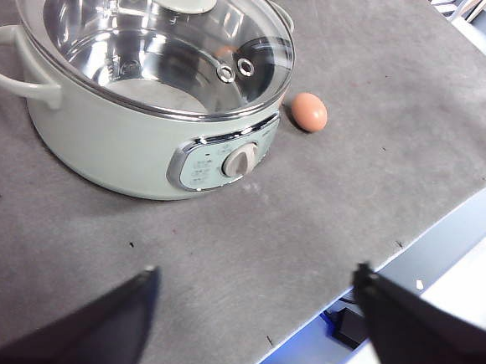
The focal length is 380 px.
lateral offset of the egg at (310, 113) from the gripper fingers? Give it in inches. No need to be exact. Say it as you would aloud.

right three inches

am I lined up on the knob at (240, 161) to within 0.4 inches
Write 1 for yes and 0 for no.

0

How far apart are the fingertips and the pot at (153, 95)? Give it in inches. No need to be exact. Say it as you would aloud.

fifteen inches

